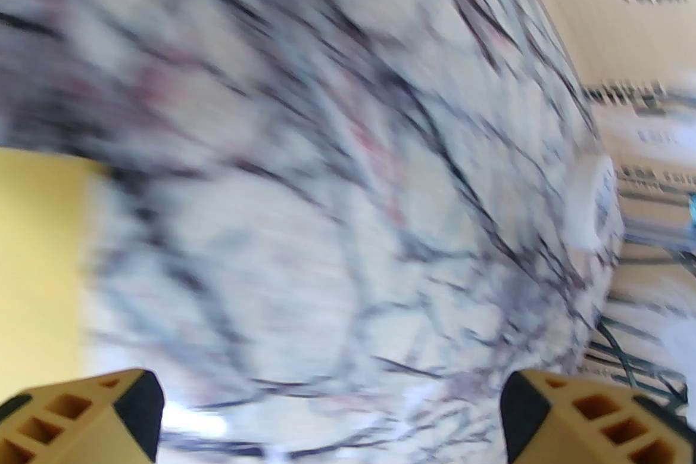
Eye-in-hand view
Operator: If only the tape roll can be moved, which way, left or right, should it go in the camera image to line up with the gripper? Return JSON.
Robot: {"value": "left"}
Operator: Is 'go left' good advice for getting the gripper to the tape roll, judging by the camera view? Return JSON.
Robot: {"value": "no"}
